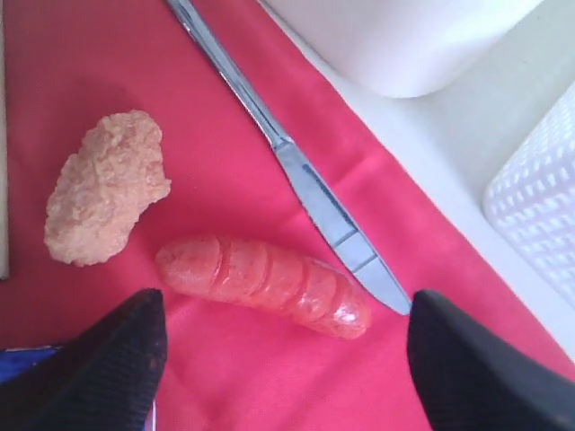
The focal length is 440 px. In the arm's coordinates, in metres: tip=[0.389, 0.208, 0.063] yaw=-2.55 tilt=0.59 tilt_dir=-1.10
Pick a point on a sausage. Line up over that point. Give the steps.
Sausage: pixel (261, 281)
Where the gripper would land: (273, 314)
Offset right in the picture ≈ -0.005 m
Offset up in the picture ≈ 0.013 m
Picture right, in the arm's axes = (cos(yaw), sin(yaw)) = (cos(-2.55), sin(-2.55)) = (-0.830, -0.558)
Picture up, in the arm's axes = (-sin(yaw), cos(yaw)) = (0.558, -0.830)
Move = offset right × picture right + offset up × picture up = -0.005 × (-0.830, -0.558) + 0.013 × (0.558, -0.830) = (0.011, -0.008) m
New position = tip + move = (0.389, 0.208) + (0.011, -0.008) = (0.400, 0.200) m
Distance to move = √(0.011² + (-0.008)²) = 0.014 m
Lined up to begin with (within 0.02 m)? 0.014 < 0.02, so yes
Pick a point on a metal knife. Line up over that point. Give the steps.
Metal knife: pixel (305, 192)
Where the gripper would land: (273, 314)
Offset right in the picture ≈ 0.016 m
Offset up in the picture ≈ 0.057 m
Picture right, in the arm's axes = (cos(yaw), sin(yaw)) = (cos(-2.55), sin(-2.55)) = (-0.830, -0.558)
Picture up, in the arm's axes = (-sin(yaw), cos(yaw)) = (0.558, -0.830)
Move = offset right × picture right + offset up × picture up = 0.016 × (-0.830, -0.558) + 0.057 × (0.558, -0.830) = (0.019, -0.056) m
New position = tip + move = (0.389, 0.208) + (0.019, -0.056) = (0.408, 0.152) m
Distance to move = √(0.019² + (-0.056)²) = 0.059 m
Lined up to begin with (within 0.02 m)? 0.059 ≥ 0.02, so no
